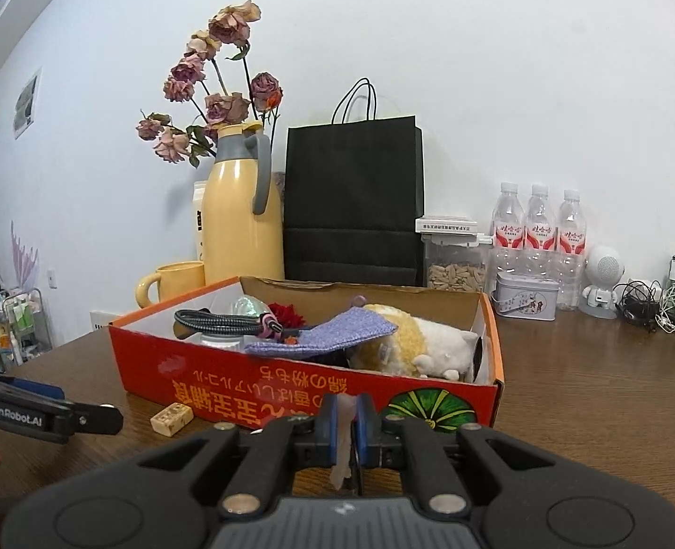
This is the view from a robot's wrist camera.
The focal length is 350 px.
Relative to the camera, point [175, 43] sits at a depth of 817 millimeters.
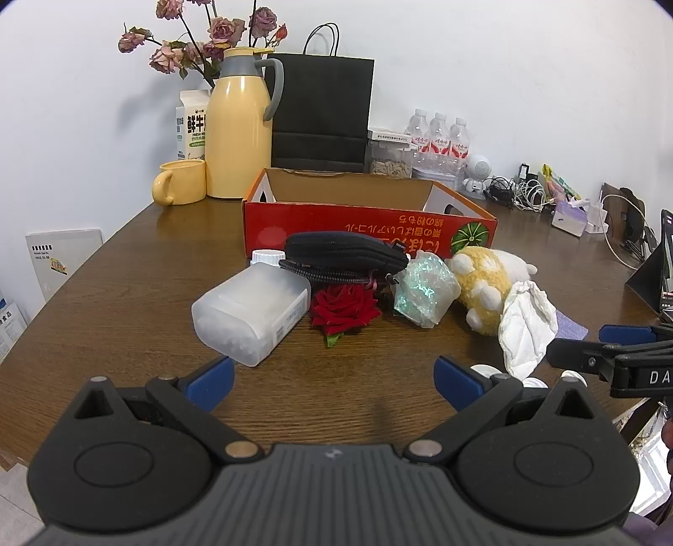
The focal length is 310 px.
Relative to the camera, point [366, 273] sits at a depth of 276 millimeters.
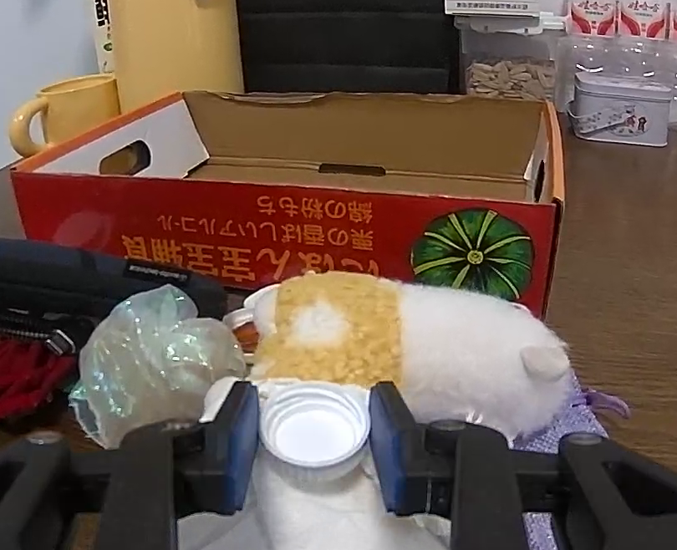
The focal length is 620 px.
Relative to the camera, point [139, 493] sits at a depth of 74 millimeters.
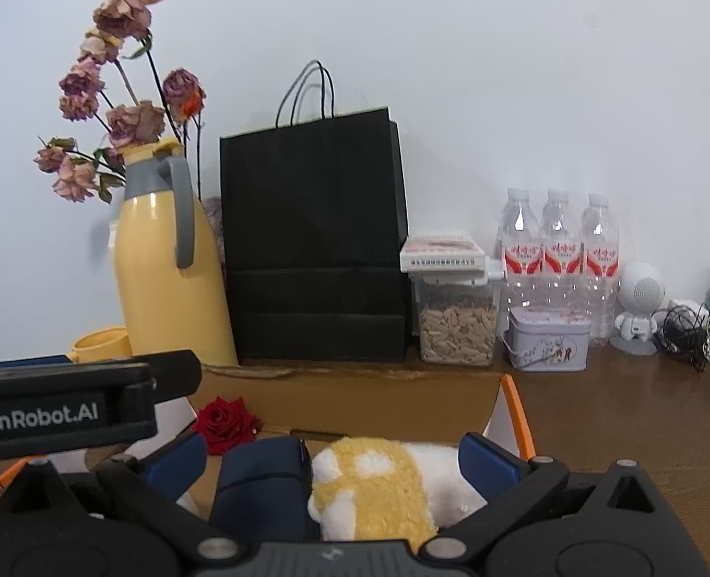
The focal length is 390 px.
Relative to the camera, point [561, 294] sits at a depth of 499 millimeters.
